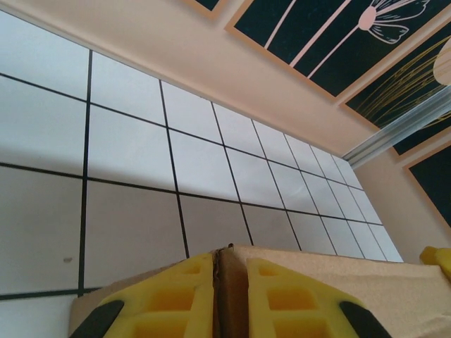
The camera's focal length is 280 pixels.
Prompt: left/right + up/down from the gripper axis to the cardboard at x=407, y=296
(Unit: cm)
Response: right by 11.7 cm, down by 8.0 cm

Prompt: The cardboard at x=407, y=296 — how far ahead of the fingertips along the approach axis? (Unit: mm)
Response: approx. 56 mm

